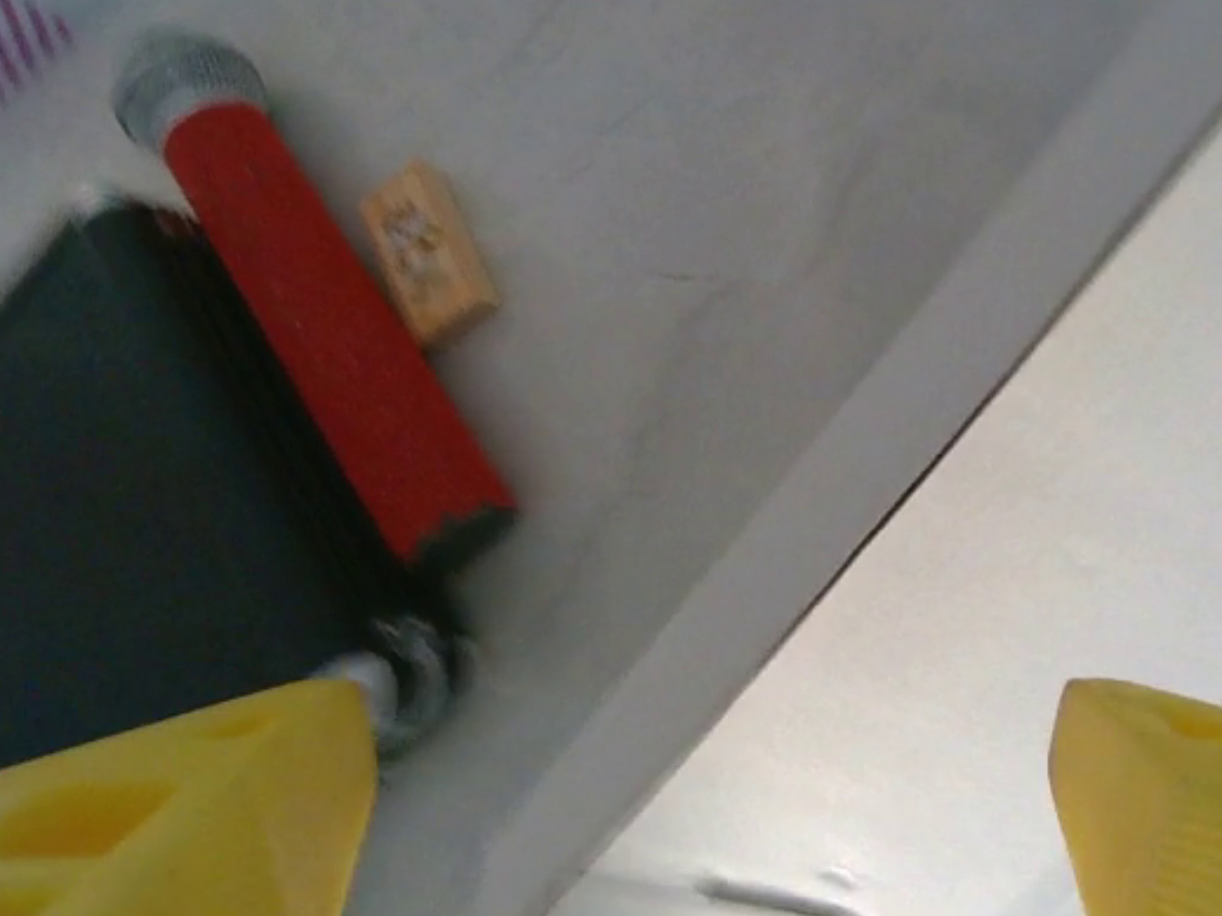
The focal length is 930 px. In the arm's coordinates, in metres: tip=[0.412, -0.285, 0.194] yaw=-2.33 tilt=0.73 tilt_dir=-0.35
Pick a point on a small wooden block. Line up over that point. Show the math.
Small wooden block: at (443, 290)
Where the gripper would land: (914, 630)
Gap right in the image ≈ -0.146 m
Gap up in the image ≈ 0.106 m
Image right, in the arm's axes = (cos(yaw), sin(yaw)) = (cos(-2.33), sin(-2.33)) = (-0.688, -0.725)
Image up, in the arm's axes = (-sin(yaw), cos(yaw)) = (0.725, -0.688)
Move = gap right · image right + gap up · image up = -0.146 · (-0.688, -0.725) + 0.106 · (0.725, -0.688) = (0.177, 0.033) m
Target = tip + move = (0.412, -0.285) + (0.177, 0.033) = (0.589, -0.252) m
Length of the move = √(0.177² + 0.033²) = 0.180 m
Lined up before moving (within 0.02 m)? 0.180 ≥ 0.02, so no
